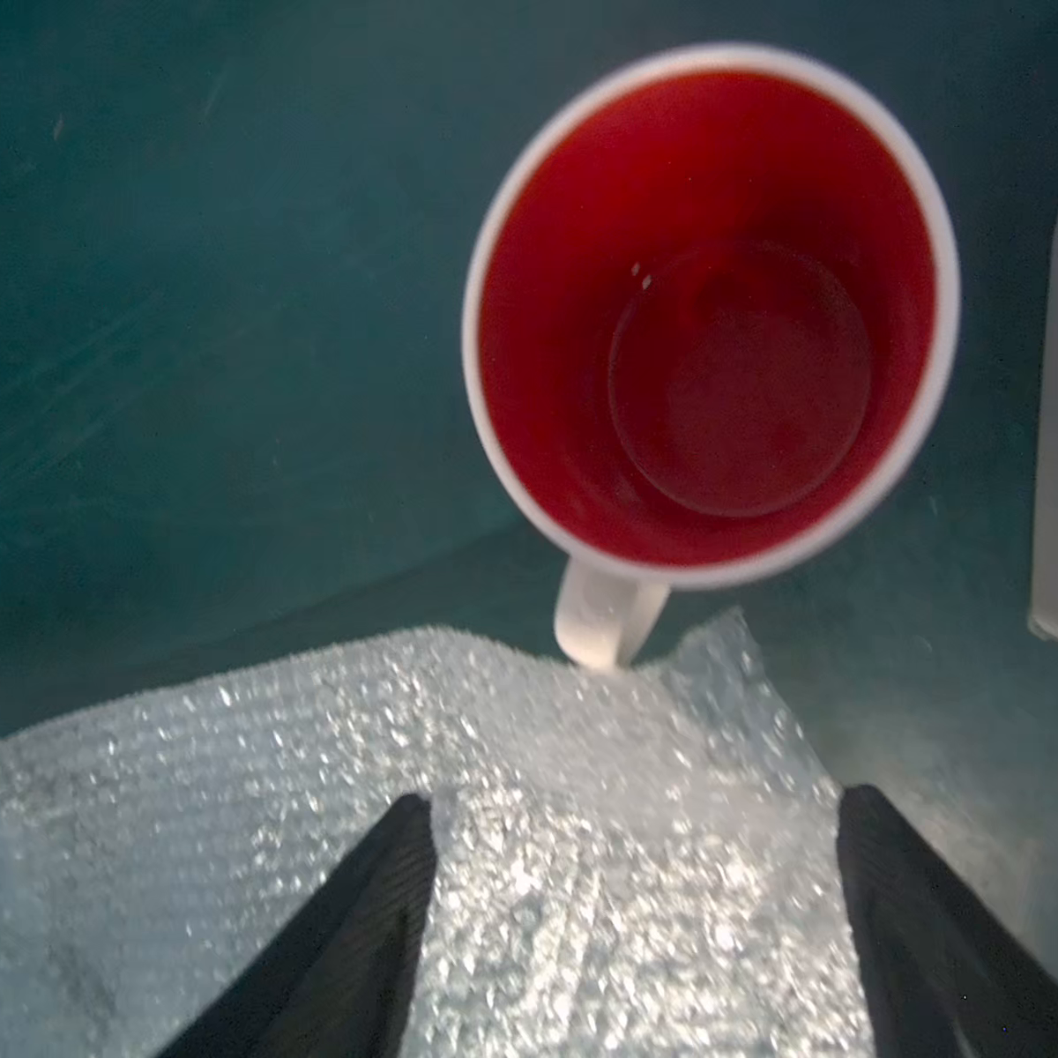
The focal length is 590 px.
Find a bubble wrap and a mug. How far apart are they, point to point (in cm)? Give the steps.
Bubble wrap: at (636, 916), depth: about 19.4 cm
Mug: at (712, 299), depth: about 17.3 cm
Offset in the image plane: about 18.2 cm
Depth offset = 19.4 - 17.3 = 2.1 cm
Straight-line distance = sqrt(offset in the image plane^2 + depth offset^2) = sqrt(18.2^2 + 2.1^2) = 18.3 cm
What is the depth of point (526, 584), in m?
0.20
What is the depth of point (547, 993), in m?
0.20
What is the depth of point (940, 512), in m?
0.16
